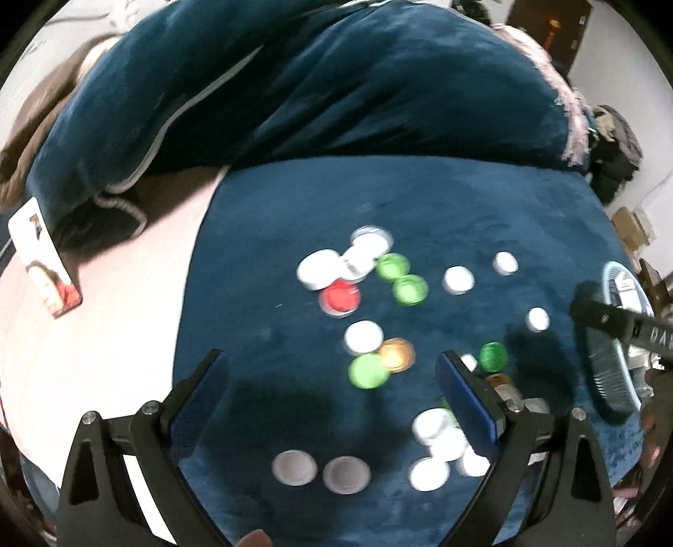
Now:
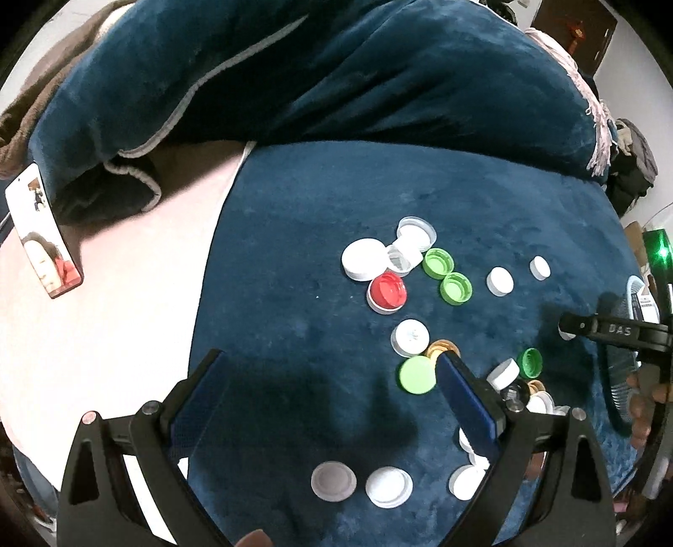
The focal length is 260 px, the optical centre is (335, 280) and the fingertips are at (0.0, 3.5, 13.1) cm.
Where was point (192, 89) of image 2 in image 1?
[163, 129]
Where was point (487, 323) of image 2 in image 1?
[444, 320]
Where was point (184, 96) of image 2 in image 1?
[157, 135]
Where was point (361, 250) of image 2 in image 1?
[316, 262]
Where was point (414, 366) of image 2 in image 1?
[366, 364]
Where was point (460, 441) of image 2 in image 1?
[417, 434]
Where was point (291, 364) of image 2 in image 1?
[257, 366]
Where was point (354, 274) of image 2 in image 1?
[309, 283]
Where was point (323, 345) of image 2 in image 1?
[284, 347]
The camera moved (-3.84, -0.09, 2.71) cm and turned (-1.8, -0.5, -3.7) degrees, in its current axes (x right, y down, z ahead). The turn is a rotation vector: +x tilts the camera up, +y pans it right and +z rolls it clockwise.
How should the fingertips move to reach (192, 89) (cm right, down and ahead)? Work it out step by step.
Match in image 1: (163, 129)
Lens distortion: too large to triangulate
Depth ≈ 17.5 cm
Right of the camera ≈ -14.2 cm
Down from the camera ≈ -18.9 cm
From the fingertips = (right, down, depth) - fingertips = (-14.2, -18.9, 17.5) - (0.0, 3.5, 13.1) = (-14.2, -22.4, 4.4) cm
Is that point where the fingertips would close? no
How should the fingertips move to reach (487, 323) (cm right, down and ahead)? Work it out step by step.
Match in image 1: (444, 320)
Lens distortion: too large to triangulate
Depth ≈ 22.5 cm
Right of the camera ≈ 15.1 cm
Down from the camera ≈ 4.3 cm
From the fingertips = (right, down, depth) - fingertips = (15.1, 4.3, 22.5) - (0.0, 3.5, 13.1) = (15.1, 0.8, 9.4) cm
Is that point where the fingertips would close? no
